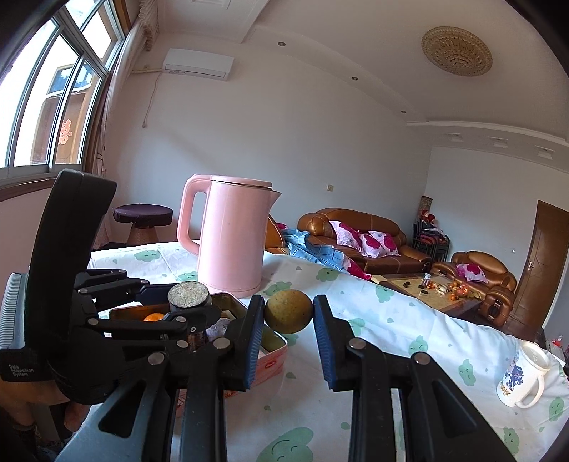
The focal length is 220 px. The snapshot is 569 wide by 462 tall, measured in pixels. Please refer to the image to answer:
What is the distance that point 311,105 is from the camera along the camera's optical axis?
260.0cm

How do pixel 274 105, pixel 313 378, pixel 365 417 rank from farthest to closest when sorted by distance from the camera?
1. pixel 274 105
2. pixel 313 378
3. pixel 365 417

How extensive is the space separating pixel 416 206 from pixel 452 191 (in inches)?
34.68

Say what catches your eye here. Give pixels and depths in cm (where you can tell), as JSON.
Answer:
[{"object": "wall air conditioner", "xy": [199, 63]}, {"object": "white mug", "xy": [523, 379]}, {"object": "ceiling medallion", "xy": [457, 51]}, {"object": "pink electric kettle", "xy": [232, 234], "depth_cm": 39.0}, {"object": "large window", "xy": [45, 92]}, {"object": "low coffee table", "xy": [436, 300], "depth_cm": 132.6}]

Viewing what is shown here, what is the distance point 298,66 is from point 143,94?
6.538 feet

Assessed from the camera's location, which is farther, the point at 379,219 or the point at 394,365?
the point at 379,219

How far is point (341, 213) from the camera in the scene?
290.4cm

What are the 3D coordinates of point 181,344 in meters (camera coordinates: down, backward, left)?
(0.062, -0.100, 0.058)

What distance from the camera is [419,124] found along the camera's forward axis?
3.17 metres

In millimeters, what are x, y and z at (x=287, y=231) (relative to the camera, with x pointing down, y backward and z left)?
(5, -1652, -20)

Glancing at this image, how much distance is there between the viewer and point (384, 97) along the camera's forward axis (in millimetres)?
2816

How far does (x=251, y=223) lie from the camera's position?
0.40 meters

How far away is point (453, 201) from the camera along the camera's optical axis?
3.36m

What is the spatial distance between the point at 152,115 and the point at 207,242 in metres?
2.37

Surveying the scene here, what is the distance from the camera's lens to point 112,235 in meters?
1.88

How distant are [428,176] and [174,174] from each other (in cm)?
473.2

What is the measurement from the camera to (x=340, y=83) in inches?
105.01

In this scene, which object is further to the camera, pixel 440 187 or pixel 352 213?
pixel 440 187
